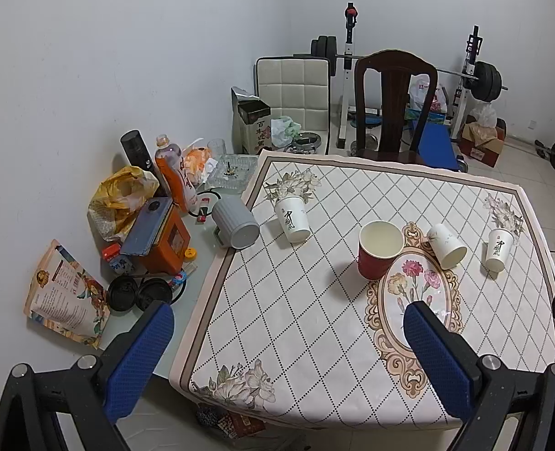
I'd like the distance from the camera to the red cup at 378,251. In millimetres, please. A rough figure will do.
482 mm
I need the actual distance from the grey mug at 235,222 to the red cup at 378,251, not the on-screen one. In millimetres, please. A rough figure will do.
294 mm
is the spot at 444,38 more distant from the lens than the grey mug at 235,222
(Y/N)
Y
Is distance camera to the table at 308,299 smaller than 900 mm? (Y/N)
Y
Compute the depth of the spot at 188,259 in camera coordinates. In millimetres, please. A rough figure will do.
624 mm
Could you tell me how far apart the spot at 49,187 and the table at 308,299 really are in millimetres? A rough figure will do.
562 mm
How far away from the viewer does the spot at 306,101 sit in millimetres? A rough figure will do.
1386 mm
